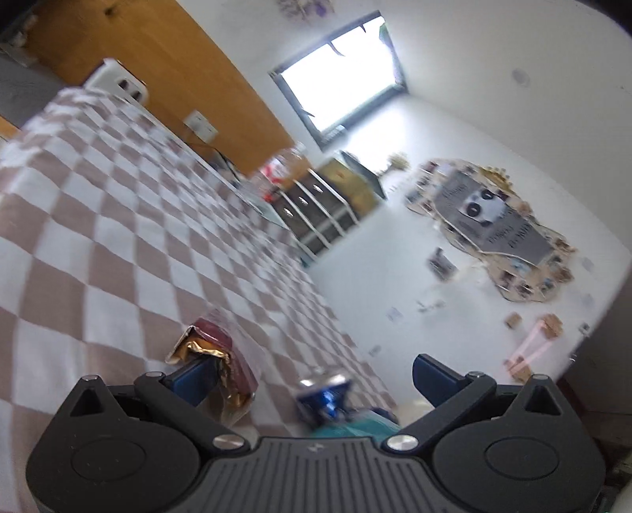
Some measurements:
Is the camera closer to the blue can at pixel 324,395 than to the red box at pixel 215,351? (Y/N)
N

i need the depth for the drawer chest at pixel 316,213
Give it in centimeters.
The camera depth at the drawer chest at pixel 316,213 is 131.4 centimeters.

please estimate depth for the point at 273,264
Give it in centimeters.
From where the picture was taken, the point at 273,264 is about 57.4 centimeters away.

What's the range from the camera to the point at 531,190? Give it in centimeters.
The point at 531,190 lies at roughly 110.0 centimeters from the camera.

